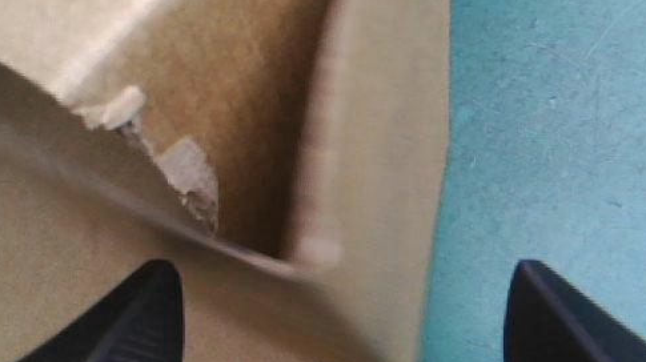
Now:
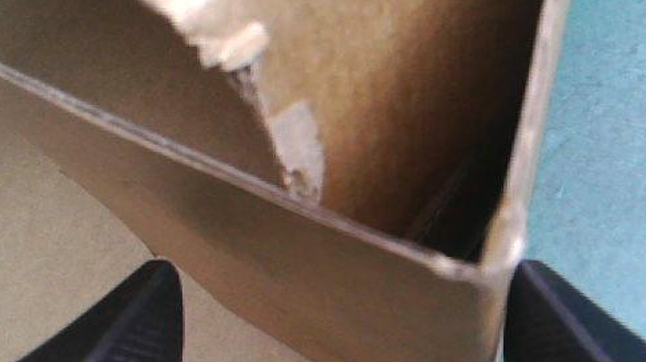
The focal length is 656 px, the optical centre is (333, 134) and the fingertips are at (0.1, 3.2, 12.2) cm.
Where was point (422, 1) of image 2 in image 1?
[290, 33]
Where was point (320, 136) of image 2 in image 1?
[209, 160]
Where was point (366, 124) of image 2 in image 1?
[254, 140]
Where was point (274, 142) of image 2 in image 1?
[165, 174]
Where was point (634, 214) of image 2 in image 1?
[539, 177]
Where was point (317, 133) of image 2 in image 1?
[206, 158]
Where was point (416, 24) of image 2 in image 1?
[287, 52]
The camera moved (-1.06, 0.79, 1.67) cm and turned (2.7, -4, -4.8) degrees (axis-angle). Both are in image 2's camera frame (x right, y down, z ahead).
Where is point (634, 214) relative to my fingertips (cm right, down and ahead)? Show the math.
Same point in image 1: (539, 177)
Lens distortion: small
With the camera's turn undone = (539, 177) rotated by (-2.7, 4, 4.8) degrees = (586, 229)
Shift in x = 586 - 634 = -48 px
Pixels from centre = 586 - 333 = 253 px
Depth = (focal length · move right - pixels from centre · move ahead) / shift = (656 · (-1.06) - 253 · 1.67) / (-48) = (-695.36 - 422.51) / (-48) = -1117.87 / (-48) = 23.3 cm
Right of the camera = (x - centre x) · depth / focal length = (634 - 333) · 23.3 / 656 = 10.7 cm
Down from the camera = (y - centre y) · depth / focal length = (214 - 134) · 23.3 / 656 = 2.8 cm
Offset = (right, down, depth) - fingertips = (10.7, 2.8, 23.3) - (0.1, 3.2, 12.2) = (10.6, -0.4, 11.1) cm
If I closed now, would that point be between the fingertips? no
